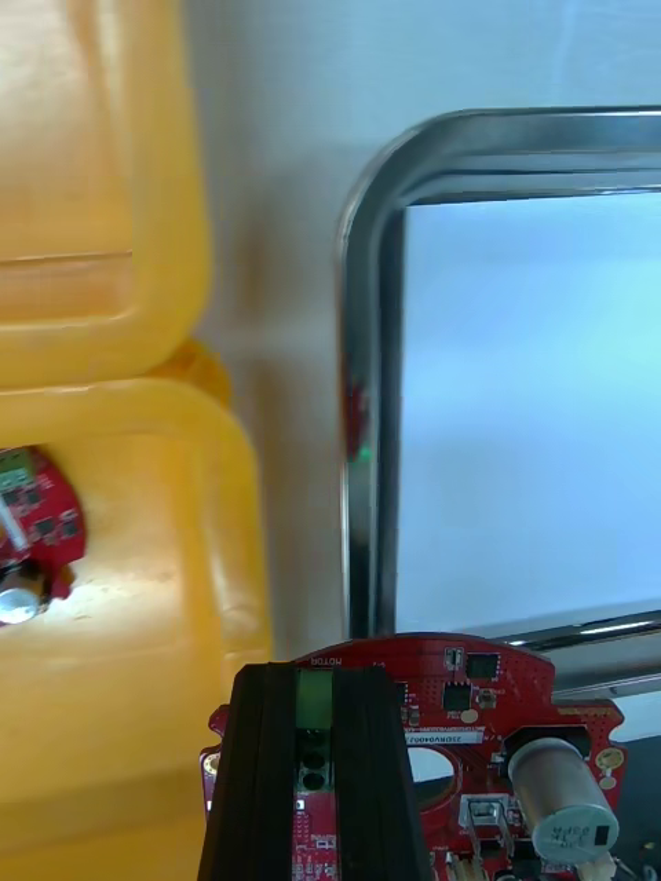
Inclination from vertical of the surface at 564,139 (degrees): 73
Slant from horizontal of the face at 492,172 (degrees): 70
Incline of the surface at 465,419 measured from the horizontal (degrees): 1
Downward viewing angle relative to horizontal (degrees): 62
